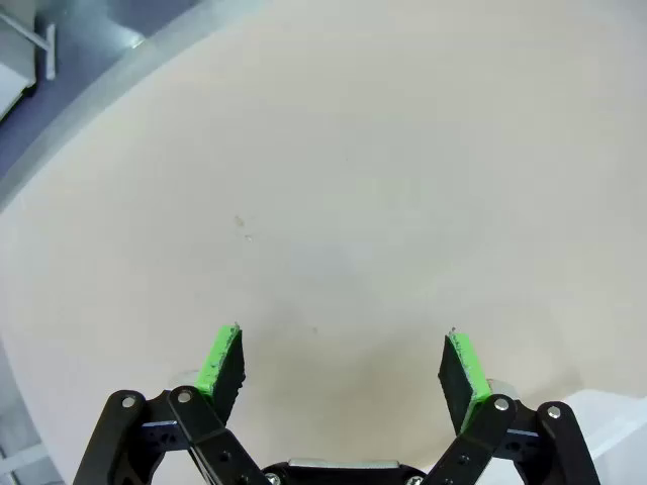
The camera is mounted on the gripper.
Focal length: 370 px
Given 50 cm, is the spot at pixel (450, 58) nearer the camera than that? Yep.
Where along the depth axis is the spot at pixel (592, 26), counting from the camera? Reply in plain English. About 22.3 cm.
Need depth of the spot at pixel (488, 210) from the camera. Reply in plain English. Its depth is about 22.8 cm.
